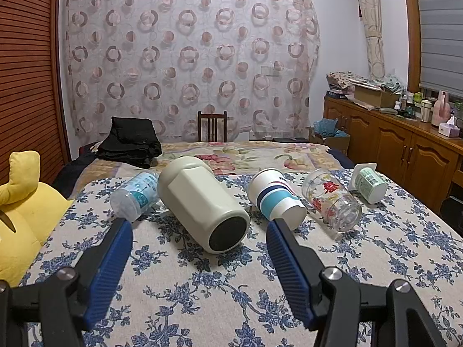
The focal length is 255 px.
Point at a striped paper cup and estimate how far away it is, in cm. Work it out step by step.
Pixel: (275, 199)
Opposite edges: (261, 214), (291, 187)
Size in pixels = √((291 − 261)² + (214 − 187)²) = 40 px
Physical size ≈ 5.8 cm
Distance from the camera = focal length × physical size / size in pixels = 255 × 5.8 / 40 = 37.0 cm
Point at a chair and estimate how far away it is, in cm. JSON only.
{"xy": [211, 126], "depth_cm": 219.9}
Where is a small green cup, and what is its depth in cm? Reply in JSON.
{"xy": [370, 183], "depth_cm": 38.2}
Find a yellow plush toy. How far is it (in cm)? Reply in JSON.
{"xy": [8, 226], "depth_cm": 46.6}
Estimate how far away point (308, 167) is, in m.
1.187
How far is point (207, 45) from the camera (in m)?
1.970
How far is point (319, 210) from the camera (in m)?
0.355
